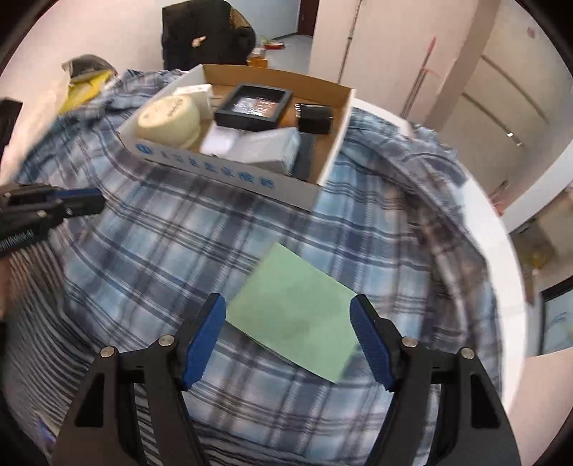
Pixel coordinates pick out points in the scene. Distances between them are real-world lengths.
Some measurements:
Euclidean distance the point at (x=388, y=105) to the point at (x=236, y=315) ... 168.1 cm
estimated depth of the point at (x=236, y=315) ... 14.2 cm
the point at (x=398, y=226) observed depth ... 19.5 cm
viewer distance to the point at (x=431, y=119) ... 103.9 cm
